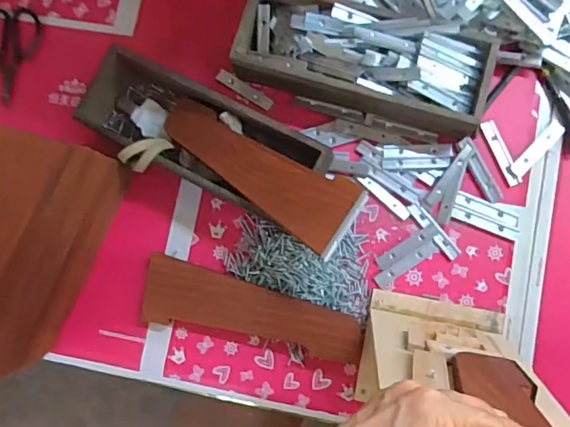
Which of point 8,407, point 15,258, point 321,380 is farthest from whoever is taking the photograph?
point 8,407

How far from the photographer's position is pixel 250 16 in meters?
0.564

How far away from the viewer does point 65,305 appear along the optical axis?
0.558m

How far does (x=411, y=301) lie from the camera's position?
549 millimetres

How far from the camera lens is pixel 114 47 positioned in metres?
0.558

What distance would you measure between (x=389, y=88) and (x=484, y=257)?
22.0 cm

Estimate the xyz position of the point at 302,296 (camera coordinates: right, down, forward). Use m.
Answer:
(0.020, 0.094, 0.552)

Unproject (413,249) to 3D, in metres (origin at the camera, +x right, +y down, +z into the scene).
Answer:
(0.147, 0.041, 0.562)

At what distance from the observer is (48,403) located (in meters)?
1.254

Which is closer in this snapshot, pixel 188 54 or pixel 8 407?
pixel 188 54

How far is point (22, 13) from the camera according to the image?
25.46 inches

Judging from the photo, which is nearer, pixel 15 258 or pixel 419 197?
pixel 15 258

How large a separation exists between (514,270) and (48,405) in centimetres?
119.2

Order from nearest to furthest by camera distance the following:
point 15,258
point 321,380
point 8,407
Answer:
point 15,258 → point 321,380 → point 8,407

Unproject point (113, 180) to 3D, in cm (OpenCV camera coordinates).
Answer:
(-19.5, -3.7, 55.5)

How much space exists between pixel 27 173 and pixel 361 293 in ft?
1.197

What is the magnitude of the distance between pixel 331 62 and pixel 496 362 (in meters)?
0.349

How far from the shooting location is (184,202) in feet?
1.941

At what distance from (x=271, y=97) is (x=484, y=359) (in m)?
0.373

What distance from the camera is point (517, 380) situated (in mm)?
381

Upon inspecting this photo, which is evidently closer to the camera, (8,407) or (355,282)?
(355,282)

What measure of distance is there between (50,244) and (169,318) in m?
0.159

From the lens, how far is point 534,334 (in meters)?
0.543
